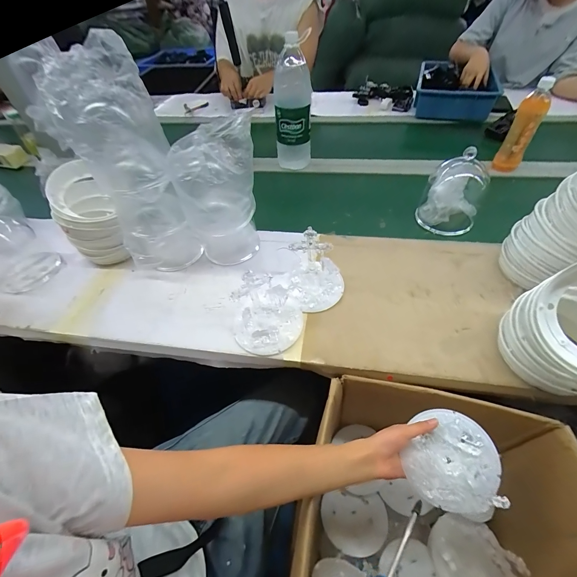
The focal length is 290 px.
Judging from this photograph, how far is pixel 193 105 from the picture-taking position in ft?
4.51

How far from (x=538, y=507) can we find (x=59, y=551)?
658 mm

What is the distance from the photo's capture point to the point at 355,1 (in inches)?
79.14

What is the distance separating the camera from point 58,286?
25.97 inches

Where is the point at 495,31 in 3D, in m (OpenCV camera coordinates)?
(0.758, -0.943, 1.073)

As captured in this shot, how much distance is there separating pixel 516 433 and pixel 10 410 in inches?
25.94

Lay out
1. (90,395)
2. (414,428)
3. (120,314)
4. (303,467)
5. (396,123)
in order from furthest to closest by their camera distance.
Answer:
(396,123), (120,314), (414,428), (303,467), (90,395)

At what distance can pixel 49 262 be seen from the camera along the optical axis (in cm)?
73.4

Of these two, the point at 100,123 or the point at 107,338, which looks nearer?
the point at 100,123

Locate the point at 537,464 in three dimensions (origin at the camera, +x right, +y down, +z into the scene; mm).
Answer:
(405, 285, 476)

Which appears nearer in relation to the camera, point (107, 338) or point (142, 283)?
point (107, 338)

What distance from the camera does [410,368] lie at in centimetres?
48.6

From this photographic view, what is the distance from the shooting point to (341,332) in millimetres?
544

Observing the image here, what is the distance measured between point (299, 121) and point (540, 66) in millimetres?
1022

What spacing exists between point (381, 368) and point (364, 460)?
0.14 metres

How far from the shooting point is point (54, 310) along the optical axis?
0.61 meters

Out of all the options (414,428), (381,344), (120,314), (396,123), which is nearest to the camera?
(414,428)

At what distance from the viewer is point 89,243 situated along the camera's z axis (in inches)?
24.72

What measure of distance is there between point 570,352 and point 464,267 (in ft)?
0.81

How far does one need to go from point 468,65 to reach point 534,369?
108.5 centimetres

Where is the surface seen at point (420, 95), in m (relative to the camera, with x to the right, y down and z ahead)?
(0.447, -0.653, 0.991)

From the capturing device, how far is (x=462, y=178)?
62.5cm
